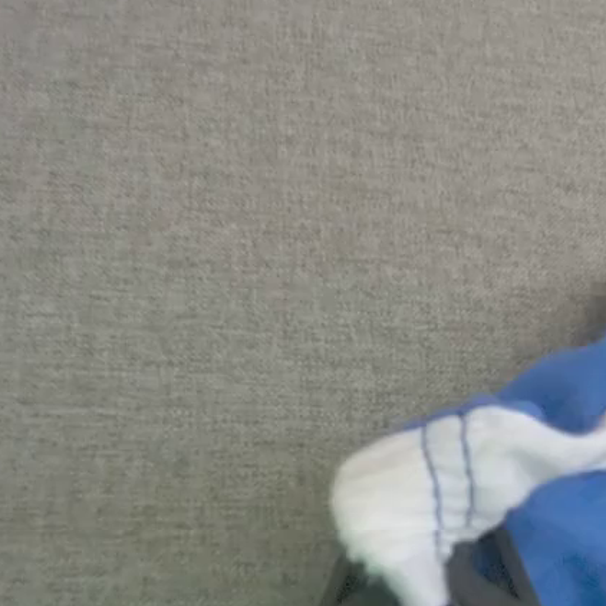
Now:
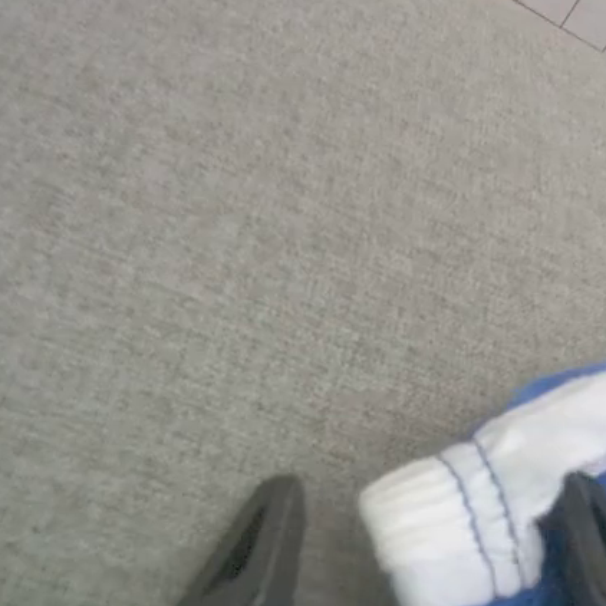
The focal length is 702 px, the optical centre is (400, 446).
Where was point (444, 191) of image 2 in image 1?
[89, 14]
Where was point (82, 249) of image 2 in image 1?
out of view
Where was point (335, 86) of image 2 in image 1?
out of view
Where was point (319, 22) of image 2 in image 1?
out of view
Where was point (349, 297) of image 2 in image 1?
out of view
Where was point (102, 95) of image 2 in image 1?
out of view
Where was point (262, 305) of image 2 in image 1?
out of view
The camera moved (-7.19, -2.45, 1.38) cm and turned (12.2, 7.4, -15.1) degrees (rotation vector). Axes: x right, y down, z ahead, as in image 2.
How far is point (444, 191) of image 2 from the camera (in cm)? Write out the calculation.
Same point in image 1: (89, 14)
Lens distortion: too large to triangulate
Estimated depth ≈ 14.2 cm
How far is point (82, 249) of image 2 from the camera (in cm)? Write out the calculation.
Same point in image 1: out of view, so can't triangulate
Estimated depth ≈ 10.3 cm
